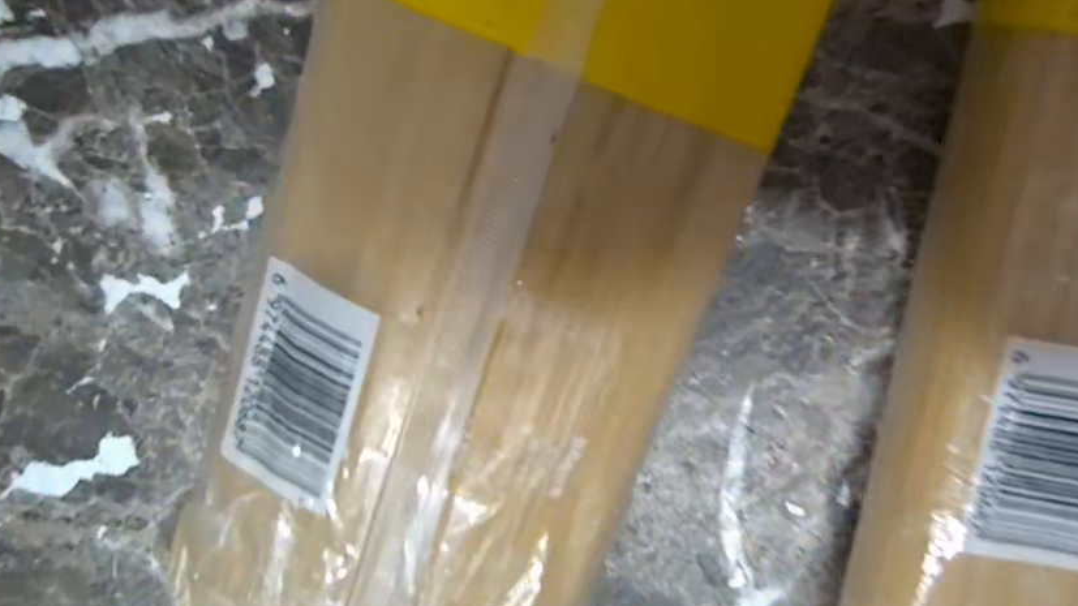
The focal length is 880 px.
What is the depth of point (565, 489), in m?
0.159
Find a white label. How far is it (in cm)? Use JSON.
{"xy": [297, 396], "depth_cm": 16.0}
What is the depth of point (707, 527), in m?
0.189
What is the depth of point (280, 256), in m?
0.158
